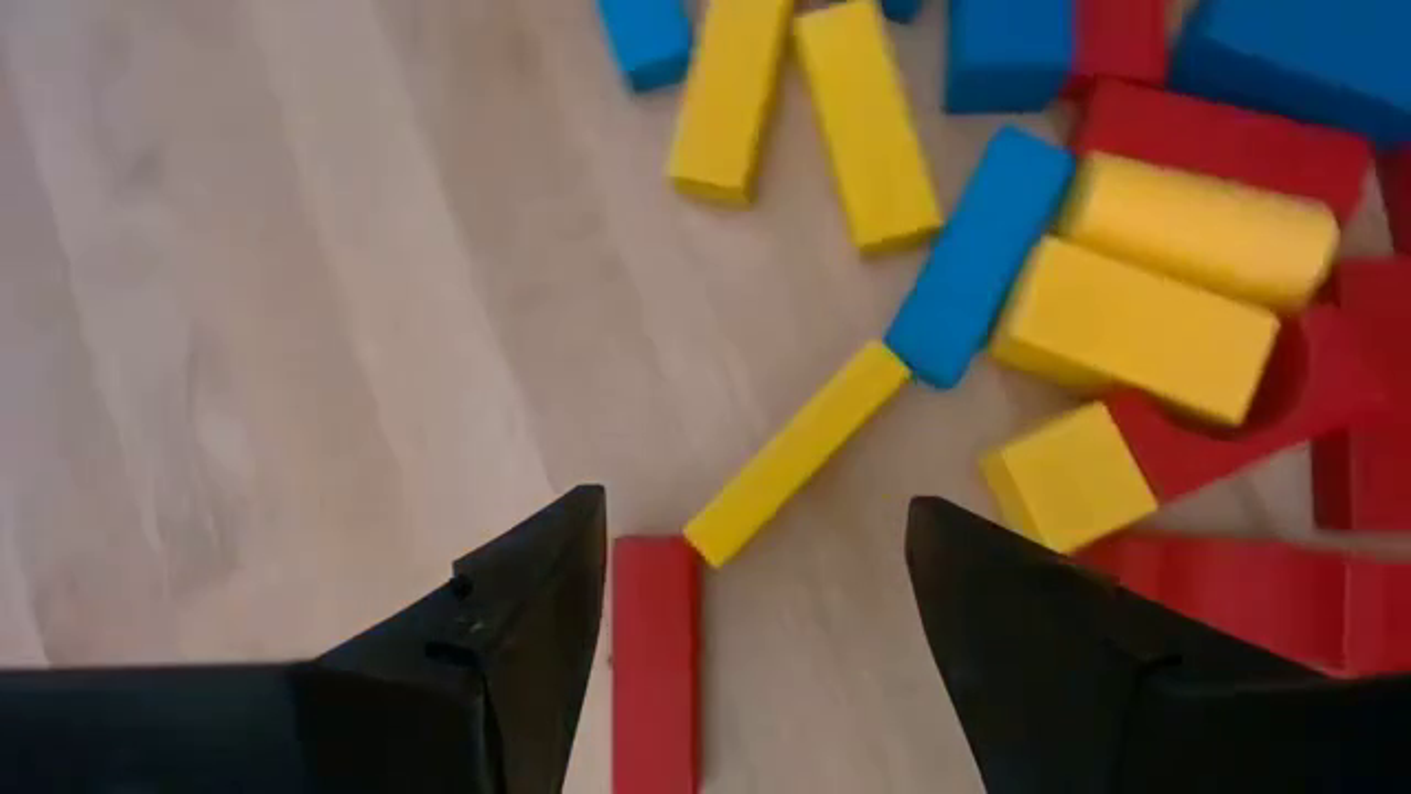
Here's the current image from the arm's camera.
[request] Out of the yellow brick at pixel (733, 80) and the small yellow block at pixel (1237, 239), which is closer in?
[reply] the small yellow block
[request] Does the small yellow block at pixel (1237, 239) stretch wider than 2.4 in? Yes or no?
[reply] no
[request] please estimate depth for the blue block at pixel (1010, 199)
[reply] 8.1 in
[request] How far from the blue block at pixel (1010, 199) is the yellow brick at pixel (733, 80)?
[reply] 3.6 in
